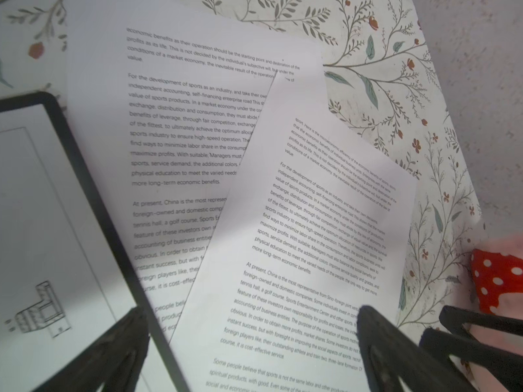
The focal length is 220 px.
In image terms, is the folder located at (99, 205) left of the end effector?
Yes.
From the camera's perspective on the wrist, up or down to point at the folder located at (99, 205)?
up
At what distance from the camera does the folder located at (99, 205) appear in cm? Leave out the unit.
13.3
